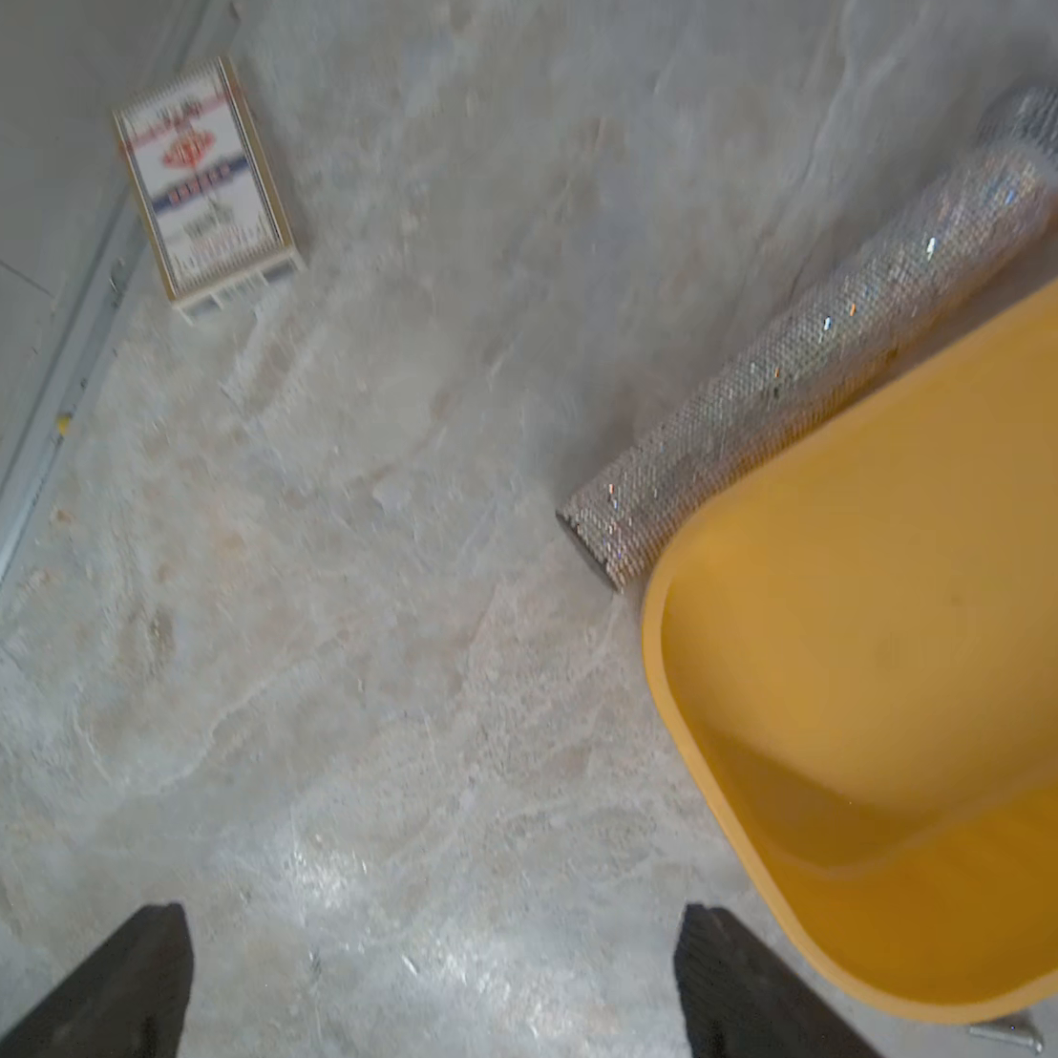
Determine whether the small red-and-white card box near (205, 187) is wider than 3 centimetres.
Yes
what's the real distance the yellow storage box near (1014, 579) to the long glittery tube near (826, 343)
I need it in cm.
Roughly 11.3 centimetres
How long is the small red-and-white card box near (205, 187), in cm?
Roughly 8.7 centimetres
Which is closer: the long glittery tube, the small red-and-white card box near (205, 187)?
The long glittery tube
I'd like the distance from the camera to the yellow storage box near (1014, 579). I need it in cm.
Roughly 24.2 centimetres
